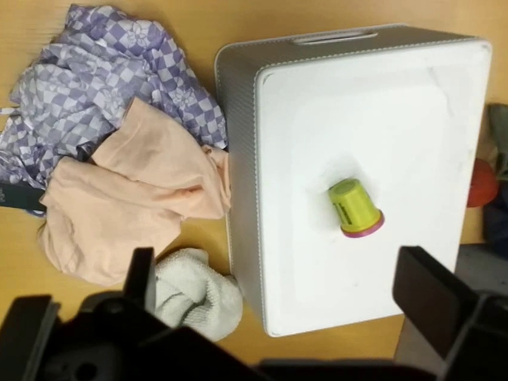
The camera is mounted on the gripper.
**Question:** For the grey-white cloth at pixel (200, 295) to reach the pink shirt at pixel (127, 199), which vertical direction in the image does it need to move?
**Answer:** up

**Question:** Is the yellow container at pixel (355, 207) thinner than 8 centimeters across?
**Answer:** yes

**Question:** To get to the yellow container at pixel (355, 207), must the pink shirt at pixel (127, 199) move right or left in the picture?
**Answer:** right

